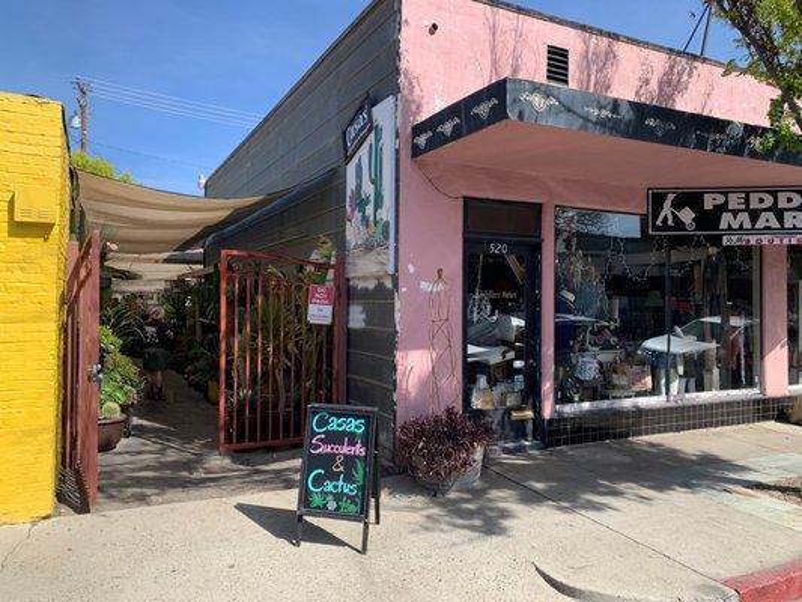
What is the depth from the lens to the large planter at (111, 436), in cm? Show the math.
Edge pixels: (111, 418), (111, 450)
True span across the view ≈ 34.9 cm
Span in the image = 450 - 418 = 32 px
Focal length ≈ 680 px
Distance from the camera = focal length · true span / span in the image = 680 · 34.9 / 32 = 741.6 cm
